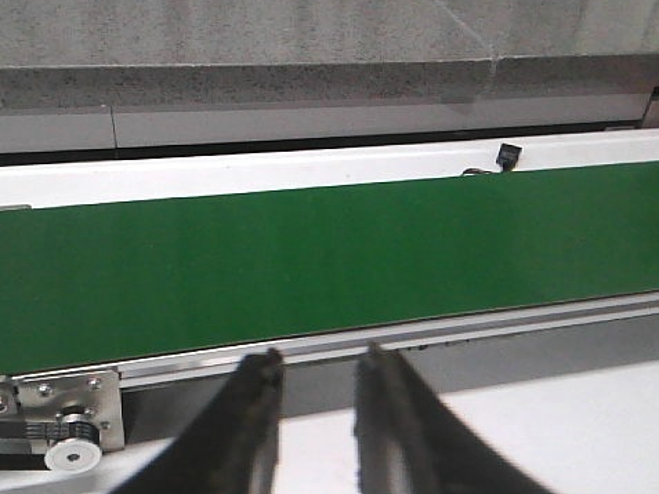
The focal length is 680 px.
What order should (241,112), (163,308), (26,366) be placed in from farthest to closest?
1. (241,112)
2. (163,308)
3. (26,366)

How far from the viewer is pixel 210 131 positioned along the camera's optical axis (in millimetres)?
664

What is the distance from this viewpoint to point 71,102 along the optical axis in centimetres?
59.8

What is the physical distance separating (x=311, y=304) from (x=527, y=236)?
0.567ft

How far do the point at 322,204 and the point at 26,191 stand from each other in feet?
0.917

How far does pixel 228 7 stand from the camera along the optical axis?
728 mm

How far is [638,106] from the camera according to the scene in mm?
786

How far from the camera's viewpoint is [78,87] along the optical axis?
59.1 centimetres

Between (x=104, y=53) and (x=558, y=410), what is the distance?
0.477m

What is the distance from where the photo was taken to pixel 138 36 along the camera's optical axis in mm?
644

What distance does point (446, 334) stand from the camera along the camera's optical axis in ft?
1.369

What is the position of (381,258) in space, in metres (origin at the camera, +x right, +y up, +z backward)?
(0.035, -0.008, -0.450)

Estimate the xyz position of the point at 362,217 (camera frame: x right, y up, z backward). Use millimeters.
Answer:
(24, 21, -486)

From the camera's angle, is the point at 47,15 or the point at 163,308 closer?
the point at 163,308

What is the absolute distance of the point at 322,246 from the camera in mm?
455

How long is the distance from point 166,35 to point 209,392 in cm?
37.7

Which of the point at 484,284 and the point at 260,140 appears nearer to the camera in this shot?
the point at 484,284

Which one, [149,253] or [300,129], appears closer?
[149,253]

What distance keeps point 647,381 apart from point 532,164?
0.291 metres

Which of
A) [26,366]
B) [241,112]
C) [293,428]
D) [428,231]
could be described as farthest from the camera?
[241,112]

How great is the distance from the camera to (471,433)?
8.9cm

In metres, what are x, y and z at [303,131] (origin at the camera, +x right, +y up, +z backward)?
(-0.027, 0.118, -0.690)

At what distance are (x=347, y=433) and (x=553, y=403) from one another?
0.466ft
